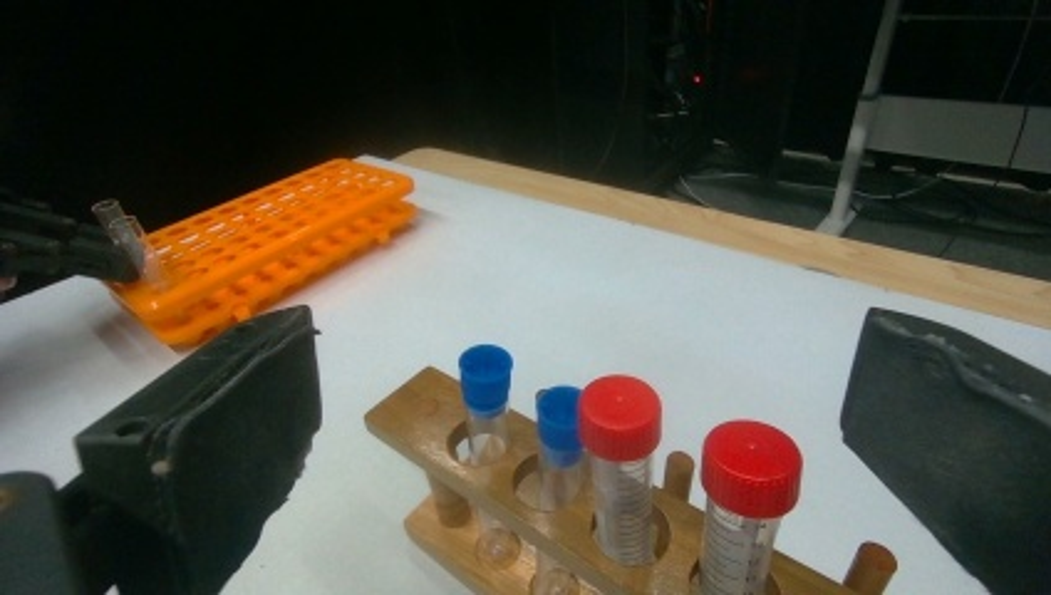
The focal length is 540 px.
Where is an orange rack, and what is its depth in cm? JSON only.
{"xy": [239, 254], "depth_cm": 40.1}
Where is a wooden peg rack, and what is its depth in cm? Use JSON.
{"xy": [417, 420], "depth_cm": 19.8}
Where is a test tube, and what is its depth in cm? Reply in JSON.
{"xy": [618, 397], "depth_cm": 13.5}
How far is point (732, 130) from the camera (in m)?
1.940
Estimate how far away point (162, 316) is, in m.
0.360
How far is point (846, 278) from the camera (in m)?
0.417
